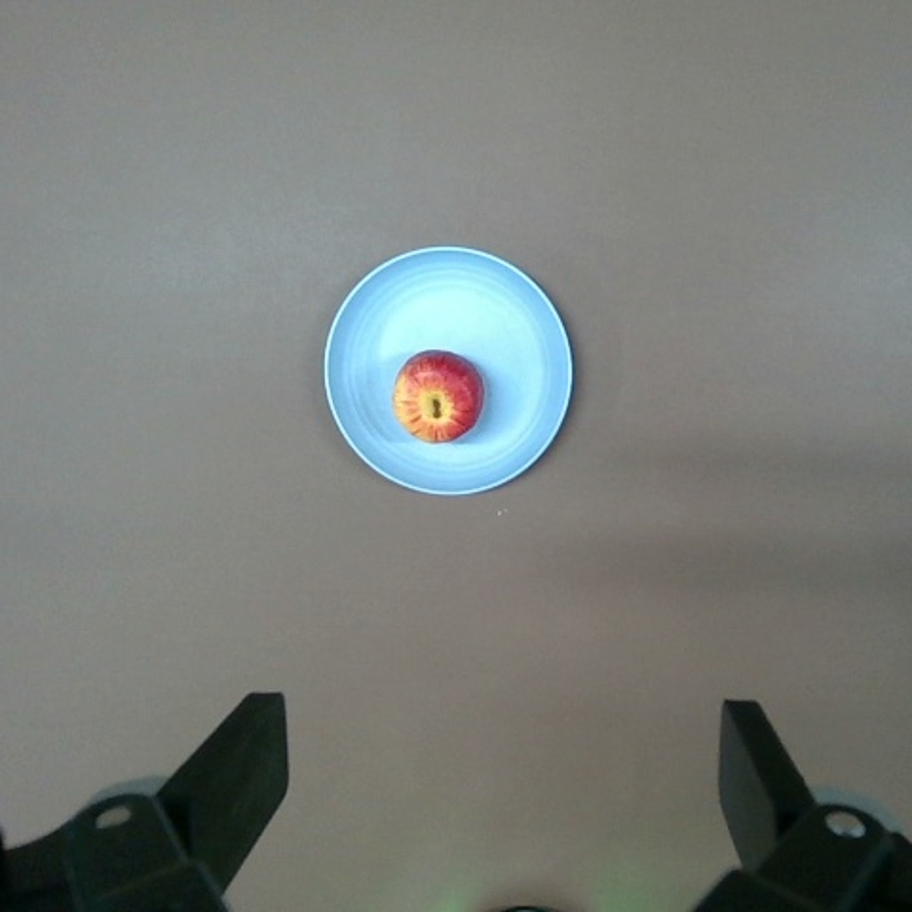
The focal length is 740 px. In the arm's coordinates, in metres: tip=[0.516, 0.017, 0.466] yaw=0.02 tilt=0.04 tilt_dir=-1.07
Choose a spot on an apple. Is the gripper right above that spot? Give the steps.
Apple: at (437, 388)
Going straight down, the gripper lands at: (530, 470)
Gap right in the image ≈ -0.068 m
Gap up in the image ≈ 0.072 m
Image right, in the arm's axes = (cos(yaw), sin(yaw)) = (cos(0.02), sin(0.02)) = (1.000, 0.020)
Image up, in the arm's axes = (-sin(yaw), cos(yaw)) = (-0.020, 1.000)
Move = gap right × image right + gap up × image up = -0.068 × (1.000, 0.020) + 0.072 × (-0.020, 1.000) = (-0.069, 0.071) m
Goal = tip + move = (0.516, 0.017) + (-0.069, 0.071) = (0.447, 0.088) m
Length of the move = √((-0.069)² + 0.071²) = 0.099 m
Lined up (within 0.02 m)? 0.099 ≥ 0.02, so no
